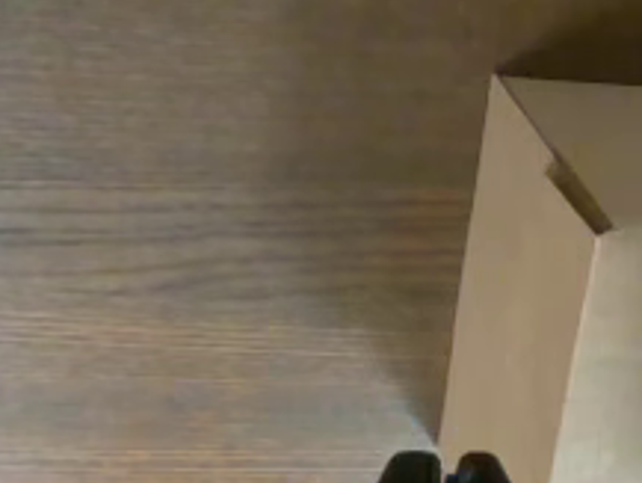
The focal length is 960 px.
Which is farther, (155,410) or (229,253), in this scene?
(155,410)

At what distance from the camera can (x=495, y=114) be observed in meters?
0.262

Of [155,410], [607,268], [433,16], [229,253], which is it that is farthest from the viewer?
[155,410]

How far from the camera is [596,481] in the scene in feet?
0.674

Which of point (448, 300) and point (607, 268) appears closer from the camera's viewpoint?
point (607, 268)

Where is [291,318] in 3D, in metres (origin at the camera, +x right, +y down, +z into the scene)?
(-0.008, 0.023, 0.303)

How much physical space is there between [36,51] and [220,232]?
2.78 inches

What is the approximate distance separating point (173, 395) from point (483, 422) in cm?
10.2

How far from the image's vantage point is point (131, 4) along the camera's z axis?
0.257 metres

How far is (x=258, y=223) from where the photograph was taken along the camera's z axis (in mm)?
288

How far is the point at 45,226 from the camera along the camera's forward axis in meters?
0.286

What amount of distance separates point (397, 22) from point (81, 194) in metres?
0.101

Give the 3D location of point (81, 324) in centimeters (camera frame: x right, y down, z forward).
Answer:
(-6.9, 2.4, 30.1)

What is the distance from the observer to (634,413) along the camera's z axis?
198 millimetres

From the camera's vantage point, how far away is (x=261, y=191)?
0.929 ft

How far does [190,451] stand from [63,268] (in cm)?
7.5

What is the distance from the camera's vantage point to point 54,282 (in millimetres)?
294

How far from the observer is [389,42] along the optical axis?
264 mm

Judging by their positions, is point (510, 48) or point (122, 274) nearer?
point (510, 48)

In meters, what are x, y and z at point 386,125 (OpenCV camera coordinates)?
(0.019, -0.033, 0.275)

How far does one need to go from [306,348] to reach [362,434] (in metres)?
0.039

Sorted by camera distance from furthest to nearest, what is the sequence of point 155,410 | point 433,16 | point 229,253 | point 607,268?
point 155,410
point 229,253
point 433,16
point 607,268
